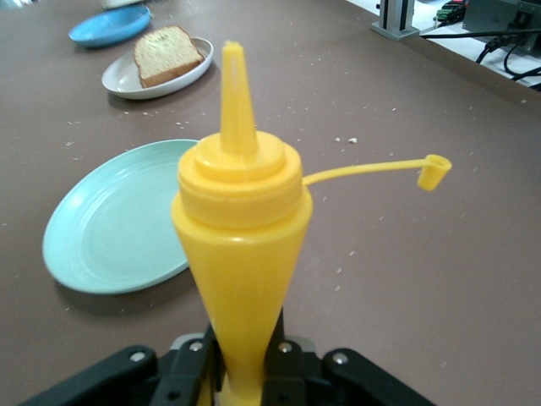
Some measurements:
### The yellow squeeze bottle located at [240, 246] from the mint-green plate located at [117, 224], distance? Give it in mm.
305 mm.

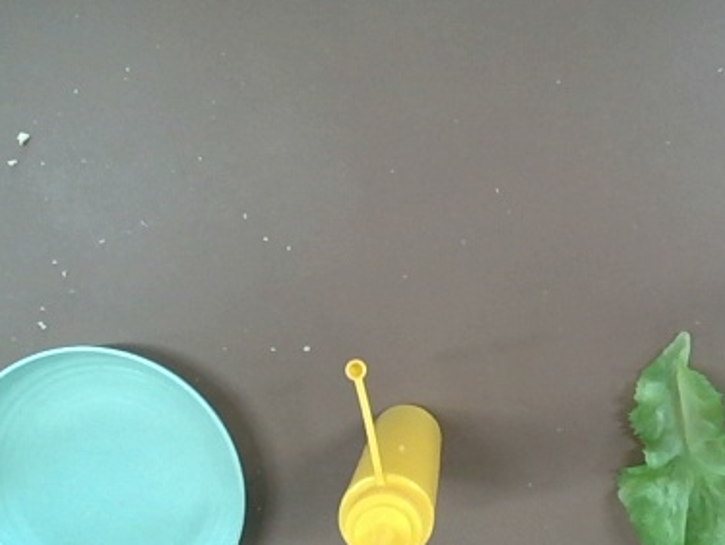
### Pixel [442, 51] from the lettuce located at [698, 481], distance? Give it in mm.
327 mm.

